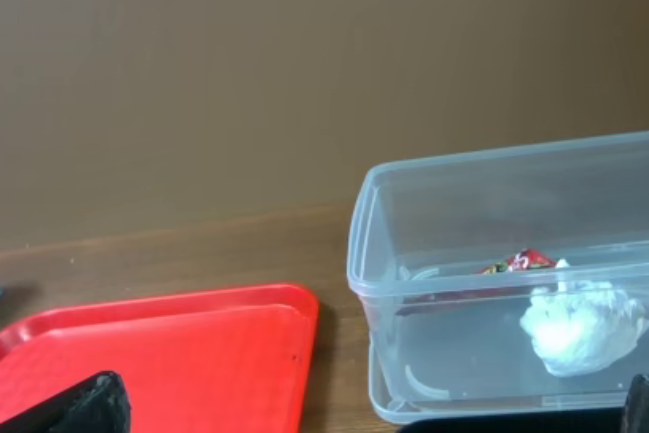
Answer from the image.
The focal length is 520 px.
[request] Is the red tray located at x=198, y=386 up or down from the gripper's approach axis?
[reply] down
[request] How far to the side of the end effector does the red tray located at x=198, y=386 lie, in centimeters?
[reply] left: 13.3
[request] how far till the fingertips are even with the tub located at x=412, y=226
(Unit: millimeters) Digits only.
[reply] 343
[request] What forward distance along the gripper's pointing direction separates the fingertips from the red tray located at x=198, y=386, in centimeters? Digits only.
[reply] 21.9
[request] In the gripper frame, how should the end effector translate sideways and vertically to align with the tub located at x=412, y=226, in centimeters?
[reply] right: 3.1; down: 13.5
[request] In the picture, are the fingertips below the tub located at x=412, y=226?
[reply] yes
